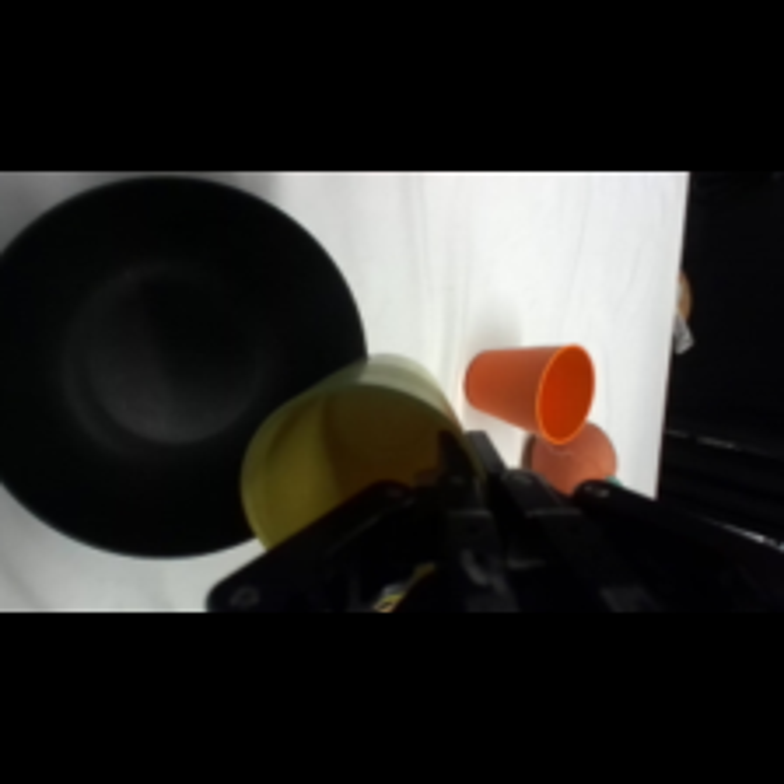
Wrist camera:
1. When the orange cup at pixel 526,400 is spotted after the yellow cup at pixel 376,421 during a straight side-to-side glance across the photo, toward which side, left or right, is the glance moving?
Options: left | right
right
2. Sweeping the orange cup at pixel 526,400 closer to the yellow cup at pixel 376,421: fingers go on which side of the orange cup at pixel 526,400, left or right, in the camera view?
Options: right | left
right
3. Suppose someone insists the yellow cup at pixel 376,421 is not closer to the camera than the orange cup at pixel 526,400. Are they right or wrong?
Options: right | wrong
wrong
